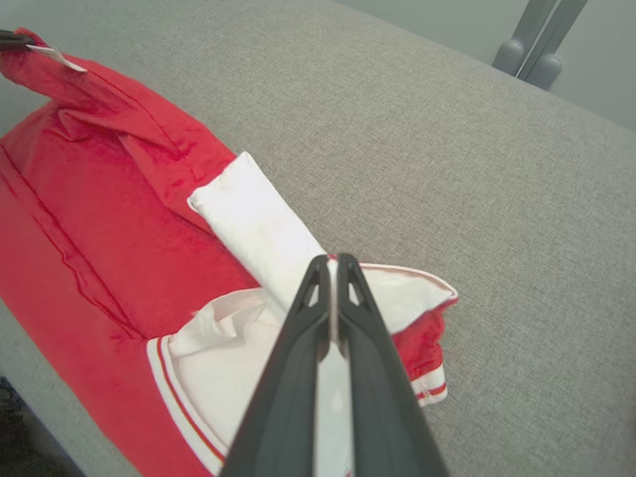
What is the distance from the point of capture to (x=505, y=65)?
0.56 metres

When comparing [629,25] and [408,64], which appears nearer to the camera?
[408,64]

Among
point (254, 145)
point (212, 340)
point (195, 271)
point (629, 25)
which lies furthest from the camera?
point (629, 25)

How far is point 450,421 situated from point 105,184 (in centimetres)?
30.9

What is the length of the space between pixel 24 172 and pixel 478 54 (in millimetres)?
681

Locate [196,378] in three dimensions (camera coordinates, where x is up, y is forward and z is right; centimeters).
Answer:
(-8.4, 19.5, -7.3)

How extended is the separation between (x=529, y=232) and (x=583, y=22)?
442 mm

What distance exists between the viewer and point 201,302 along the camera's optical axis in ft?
0.75

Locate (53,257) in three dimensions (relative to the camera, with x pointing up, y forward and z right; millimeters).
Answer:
(-14, 243, -200)

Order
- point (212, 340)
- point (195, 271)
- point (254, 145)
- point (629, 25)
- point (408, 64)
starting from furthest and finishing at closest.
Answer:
1. point (629, 25)
2. point (408, 64)
3. point (254, 145)
4. point (195, 271)
5. point (212, 340)

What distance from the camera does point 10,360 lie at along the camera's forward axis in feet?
0.81

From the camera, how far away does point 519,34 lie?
518 mm

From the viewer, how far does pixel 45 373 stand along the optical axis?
237 mm

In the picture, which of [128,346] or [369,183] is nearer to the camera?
[128,346]

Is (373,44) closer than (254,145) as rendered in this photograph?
No

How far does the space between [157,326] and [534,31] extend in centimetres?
66.0

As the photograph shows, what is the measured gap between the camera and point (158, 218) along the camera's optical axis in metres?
0.26

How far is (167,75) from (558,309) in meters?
0.39

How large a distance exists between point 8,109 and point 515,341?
0.50 m

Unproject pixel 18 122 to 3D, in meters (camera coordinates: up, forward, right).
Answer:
(0.114, 0.313, -0.295)

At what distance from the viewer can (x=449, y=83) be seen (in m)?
0.31

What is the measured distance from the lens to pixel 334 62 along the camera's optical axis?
1.065ft

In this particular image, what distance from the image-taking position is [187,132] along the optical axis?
9.95 inches
